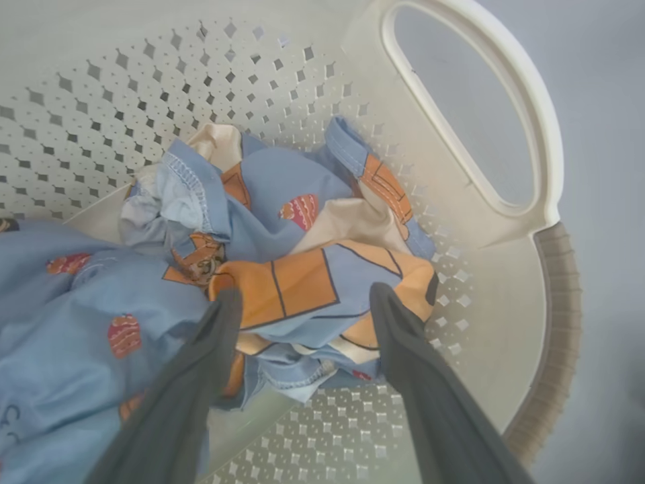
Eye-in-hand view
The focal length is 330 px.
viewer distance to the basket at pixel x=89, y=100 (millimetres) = 144
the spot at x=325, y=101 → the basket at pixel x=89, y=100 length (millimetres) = 109
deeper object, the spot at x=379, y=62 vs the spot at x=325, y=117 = spot at x=325, y=117
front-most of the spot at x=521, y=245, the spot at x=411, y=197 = spot at x=521, y=245
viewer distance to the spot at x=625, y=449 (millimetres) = 276
